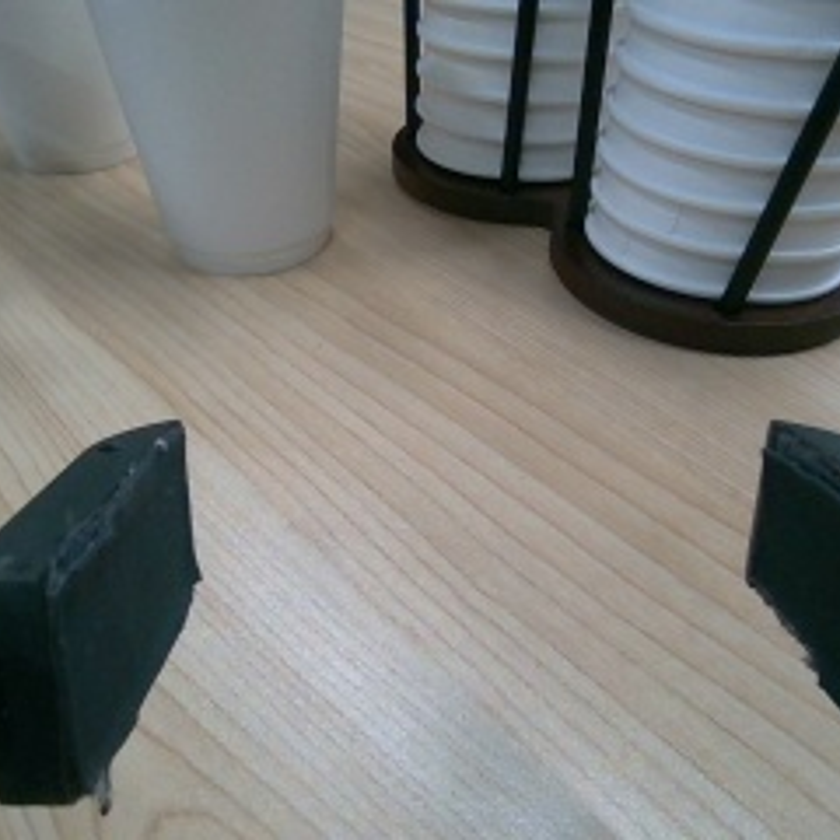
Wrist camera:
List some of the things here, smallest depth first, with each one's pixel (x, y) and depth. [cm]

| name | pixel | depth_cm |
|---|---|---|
| white cup | [232, 106] | 22.7 |
| white cup | [551, 82] | 26.8 |
| white ribbed cup stack | [467, 47] | 27.1 |
| white cup | [467, 117] | 28.6 |
| white cup | [467, 155] | 29.4 |

